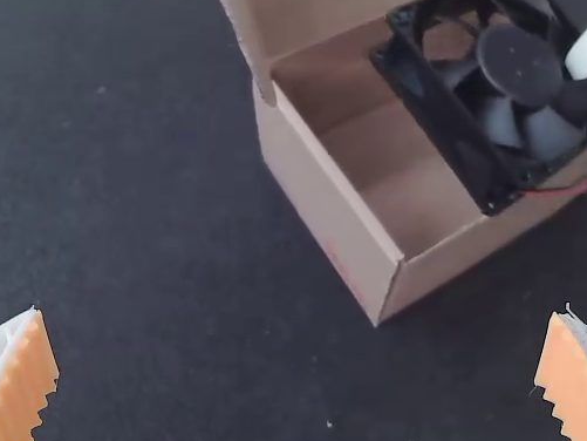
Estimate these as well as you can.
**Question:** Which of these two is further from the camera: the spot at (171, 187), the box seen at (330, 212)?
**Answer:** the spot at (171, 187)

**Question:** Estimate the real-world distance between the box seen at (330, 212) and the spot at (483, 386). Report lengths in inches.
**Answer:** 5.0 in

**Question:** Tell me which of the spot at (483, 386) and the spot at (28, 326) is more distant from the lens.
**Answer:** the spot at (483, 386)

